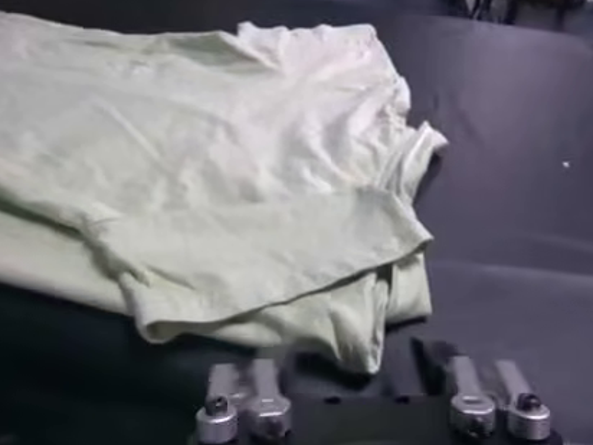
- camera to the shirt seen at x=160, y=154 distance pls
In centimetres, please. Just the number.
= 37.6
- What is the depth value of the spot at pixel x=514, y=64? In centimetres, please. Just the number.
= 53.0
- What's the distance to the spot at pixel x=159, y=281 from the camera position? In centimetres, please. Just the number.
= 28.3
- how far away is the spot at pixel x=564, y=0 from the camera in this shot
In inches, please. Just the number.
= 114.7
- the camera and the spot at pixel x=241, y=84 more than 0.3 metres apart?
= yep
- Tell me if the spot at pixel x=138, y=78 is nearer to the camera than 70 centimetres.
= yep
